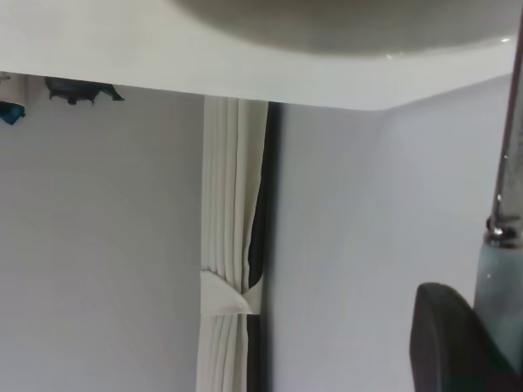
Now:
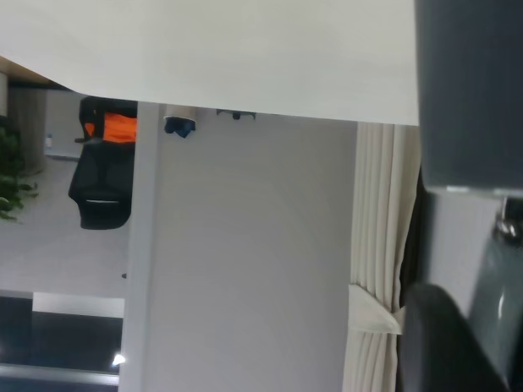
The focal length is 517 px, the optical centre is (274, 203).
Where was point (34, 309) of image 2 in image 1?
out of view
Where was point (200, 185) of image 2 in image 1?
[32, 176]
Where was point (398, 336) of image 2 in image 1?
[249, 316]
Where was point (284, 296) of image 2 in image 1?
[134, 290]
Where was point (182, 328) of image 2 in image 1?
[17, 335]
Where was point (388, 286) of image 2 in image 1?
[237, 268]
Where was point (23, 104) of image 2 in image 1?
out of view
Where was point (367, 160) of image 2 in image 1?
[213, 146]
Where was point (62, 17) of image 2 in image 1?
out of view
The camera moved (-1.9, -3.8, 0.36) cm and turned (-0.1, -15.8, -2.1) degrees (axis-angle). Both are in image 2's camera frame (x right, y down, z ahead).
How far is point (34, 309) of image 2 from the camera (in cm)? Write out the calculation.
In image 1: out of view, so can't triangulate
Estimated depth ≈ 457.4 cm
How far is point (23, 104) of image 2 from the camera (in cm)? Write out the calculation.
In image 1: out of view, so can't triangulate
Estimated depth ≈ 438.4 cm
